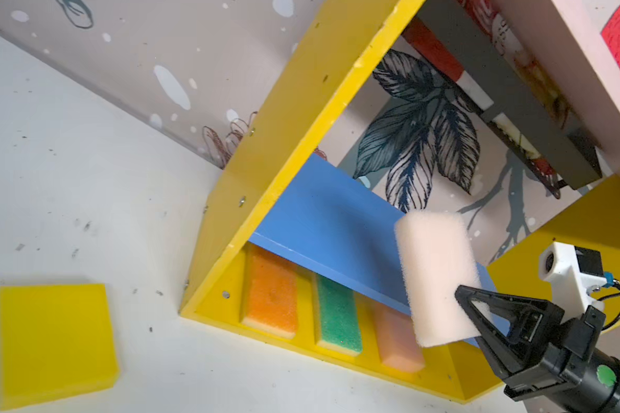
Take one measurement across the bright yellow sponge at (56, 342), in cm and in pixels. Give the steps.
Real size ~ 8.6 cm
Edges: (55, 285), (58, 398)
Apparent size = sqrt((58 - 55)**2 + (398 - 285)**2) = 113 px
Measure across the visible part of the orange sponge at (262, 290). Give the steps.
Real size ~ 7.0 cm
Edges: (244, 289), (297, 293)
Apparent size = sqrt((297 - 244)**2 + (293 - 289)**2) = 53 px
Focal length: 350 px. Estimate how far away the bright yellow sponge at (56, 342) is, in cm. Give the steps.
Depth = focal length * real size / apparent size = 350 * 8.6 / 113 = 26.6 cm
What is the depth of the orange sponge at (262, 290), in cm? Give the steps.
Depth = focal length * real size / apparent size = 350 * 7.0 / 53 = 46.2 cm
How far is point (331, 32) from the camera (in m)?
0.299
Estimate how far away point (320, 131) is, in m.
0.255
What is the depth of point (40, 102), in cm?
42.4
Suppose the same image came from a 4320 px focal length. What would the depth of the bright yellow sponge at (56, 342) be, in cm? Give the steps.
Depth = focal length * real size / apparent size = 4320 * 8.6 / 113 = 328.8 cm
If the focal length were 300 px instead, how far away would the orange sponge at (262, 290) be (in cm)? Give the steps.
Depth = focal length * real size / apparent size = 300 * 7.0 / 53 = 39.6 cm
